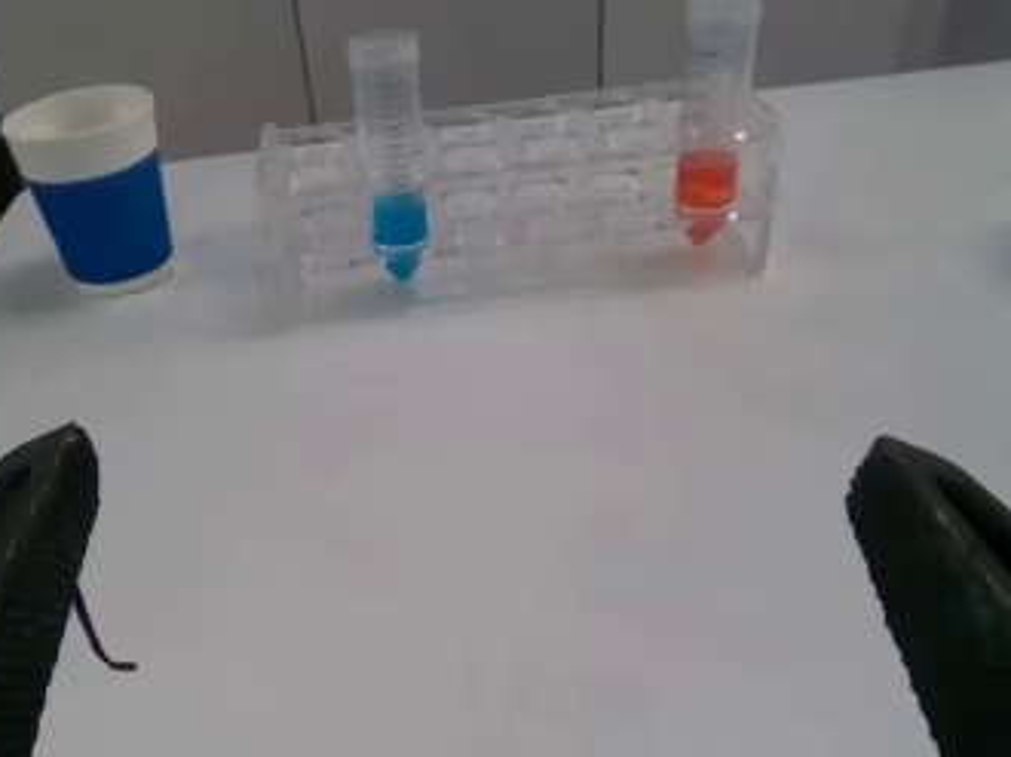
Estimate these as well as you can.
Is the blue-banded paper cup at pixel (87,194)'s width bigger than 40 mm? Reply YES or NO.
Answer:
YES.
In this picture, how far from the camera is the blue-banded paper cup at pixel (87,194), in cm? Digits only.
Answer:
49.5
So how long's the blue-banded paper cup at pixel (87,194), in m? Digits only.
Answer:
0.108
